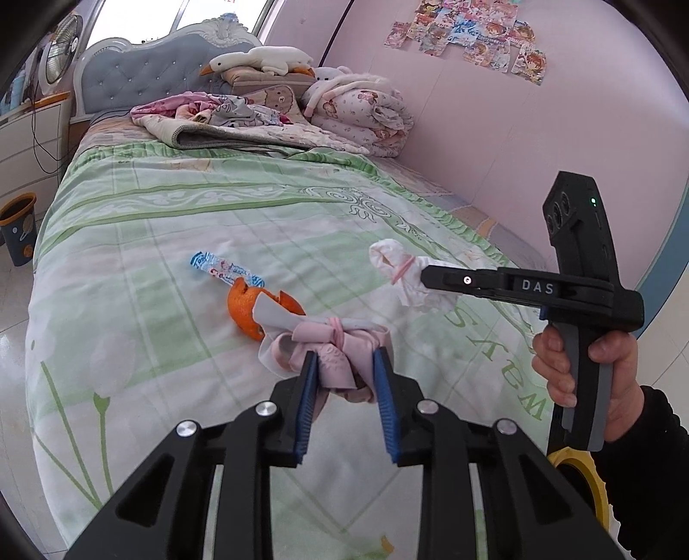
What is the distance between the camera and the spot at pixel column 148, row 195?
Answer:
around 29.1 centimeters
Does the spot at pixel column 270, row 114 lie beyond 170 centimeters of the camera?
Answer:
no
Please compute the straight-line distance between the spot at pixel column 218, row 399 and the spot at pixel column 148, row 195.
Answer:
around 33.1 centimeters
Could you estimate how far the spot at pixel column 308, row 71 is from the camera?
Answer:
around 136.5 centimeters
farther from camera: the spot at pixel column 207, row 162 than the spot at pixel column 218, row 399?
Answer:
yes
